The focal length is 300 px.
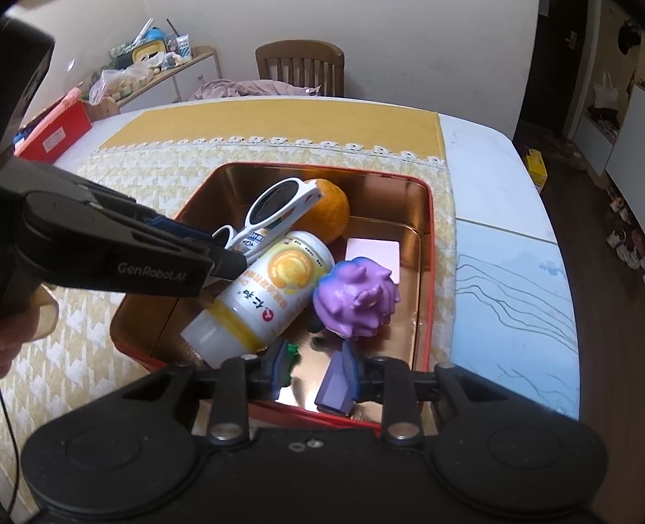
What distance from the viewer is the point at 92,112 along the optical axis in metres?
0.643

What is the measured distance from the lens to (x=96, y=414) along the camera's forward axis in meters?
0.051

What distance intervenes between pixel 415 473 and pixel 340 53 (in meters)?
1.040

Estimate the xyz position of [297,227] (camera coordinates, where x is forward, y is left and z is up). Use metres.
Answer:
(0.218, 0.014, 0.035)

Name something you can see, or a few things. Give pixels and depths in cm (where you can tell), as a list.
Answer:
- pink box (372, 253)
- purple figurine (355, 300): 16.6 cm
- purple block (334, 389): 16.9 cm

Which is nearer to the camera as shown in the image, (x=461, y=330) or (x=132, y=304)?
(x=132, y=304)

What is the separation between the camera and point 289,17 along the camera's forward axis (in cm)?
84.1

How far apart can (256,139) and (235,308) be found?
0.315 metres

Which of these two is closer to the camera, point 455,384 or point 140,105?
point 455,384

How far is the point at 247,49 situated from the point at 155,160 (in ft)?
3.181

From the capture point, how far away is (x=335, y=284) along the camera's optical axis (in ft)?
0.566

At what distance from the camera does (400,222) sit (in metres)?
0.255

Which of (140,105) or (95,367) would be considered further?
(140,105)

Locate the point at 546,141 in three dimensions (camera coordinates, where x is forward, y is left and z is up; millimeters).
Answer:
(1799, -1957, 1142)

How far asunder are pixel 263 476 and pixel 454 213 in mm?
297

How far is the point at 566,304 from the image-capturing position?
209 millimetres

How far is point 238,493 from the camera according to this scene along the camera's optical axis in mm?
40

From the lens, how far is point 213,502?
0.122ft
